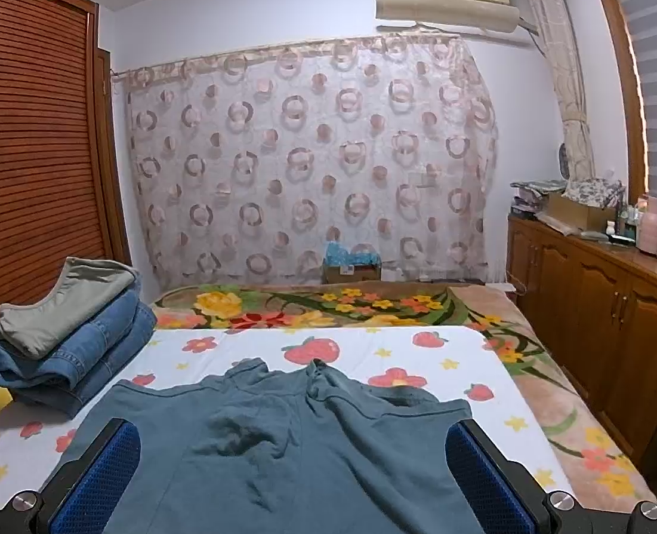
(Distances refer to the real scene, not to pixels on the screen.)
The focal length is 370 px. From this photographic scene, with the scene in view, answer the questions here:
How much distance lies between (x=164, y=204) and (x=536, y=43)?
103.36 inches

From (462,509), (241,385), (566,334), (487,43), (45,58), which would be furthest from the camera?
(487,43)

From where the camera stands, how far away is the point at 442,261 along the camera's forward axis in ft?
7.296

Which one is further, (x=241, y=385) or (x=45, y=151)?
(x=45, y=151)

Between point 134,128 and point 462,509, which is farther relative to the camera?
point 134,128

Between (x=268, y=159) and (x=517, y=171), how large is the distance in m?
1.489

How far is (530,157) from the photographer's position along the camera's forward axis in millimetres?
2075

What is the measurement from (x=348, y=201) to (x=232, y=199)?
686mm

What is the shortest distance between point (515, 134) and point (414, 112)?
638 mm

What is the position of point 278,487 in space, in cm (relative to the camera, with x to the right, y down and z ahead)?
(-3.2, 15.0, 23.3)

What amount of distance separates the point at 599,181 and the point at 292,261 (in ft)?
6.057

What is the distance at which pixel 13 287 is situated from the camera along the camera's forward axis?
0.826m

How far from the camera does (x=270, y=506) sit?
21.6 cm

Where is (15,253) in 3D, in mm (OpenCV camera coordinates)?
(-883, -78, 840)

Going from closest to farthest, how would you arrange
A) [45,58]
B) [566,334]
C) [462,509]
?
[462,509], [45,58], [566,334]

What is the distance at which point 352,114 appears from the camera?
2.128 m

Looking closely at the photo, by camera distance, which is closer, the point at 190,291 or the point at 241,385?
the point at 241,385

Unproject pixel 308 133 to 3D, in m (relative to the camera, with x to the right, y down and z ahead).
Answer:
(-0.100, -0.781, 2.164)

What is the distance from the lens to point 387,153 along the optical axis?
2.155m

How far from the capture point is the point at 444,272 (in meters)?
2.233

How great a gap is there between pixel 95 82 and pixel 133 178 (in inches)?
45.75

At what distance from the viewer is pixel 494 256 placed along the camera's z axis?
7.245ft

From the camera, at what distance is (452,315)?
124.6cm
